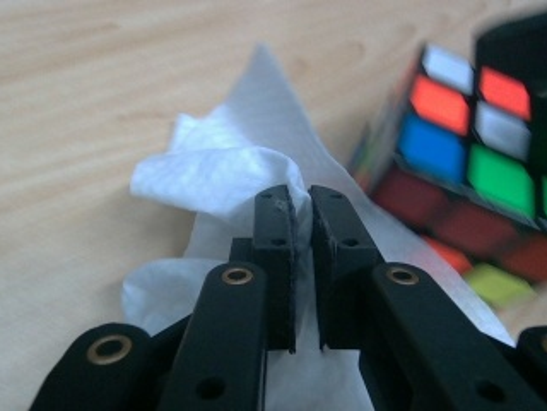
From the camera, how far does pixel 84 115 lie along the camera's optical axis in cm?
14.6

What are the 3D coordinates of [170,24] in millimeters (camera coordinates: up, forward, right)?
(92, 187, -53)

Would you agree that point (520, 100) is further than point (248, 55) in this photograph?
No

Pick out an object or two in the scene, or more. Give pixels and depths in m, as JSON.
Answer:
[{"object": "cube", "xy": [491, 172], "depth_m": 0.091}, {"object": "crumpled white tissue", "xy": [226, 172], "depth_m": 0.094}]

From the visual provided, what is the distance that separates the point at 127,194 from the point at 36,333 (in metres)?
0.05

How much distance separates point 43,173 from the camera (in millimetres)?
129

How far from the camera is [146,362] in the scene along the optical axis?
0.183 feet

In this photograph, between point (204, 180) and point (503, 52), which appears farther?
point (503, 52)

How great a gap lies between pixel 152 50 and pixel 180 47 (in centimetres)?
1.3

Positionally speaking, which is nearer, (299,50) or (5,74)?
(5,74)

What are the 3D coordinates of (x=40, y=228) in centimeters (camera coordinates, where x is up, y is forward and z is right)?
(-0.8, 11.8, -7.6)

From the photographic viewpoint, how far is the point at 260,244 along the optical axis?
0.07 meters

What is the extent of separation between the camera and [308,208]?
0.299ft

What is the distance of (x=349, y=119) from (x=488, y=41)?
6.9cm

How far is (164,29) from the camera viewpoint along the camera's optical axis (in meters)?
0.18

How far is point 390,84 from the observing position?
198 millimetres

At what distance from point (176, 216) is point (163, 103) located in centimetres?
5.6

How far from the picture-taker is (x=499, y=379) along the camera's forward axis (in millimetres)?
45
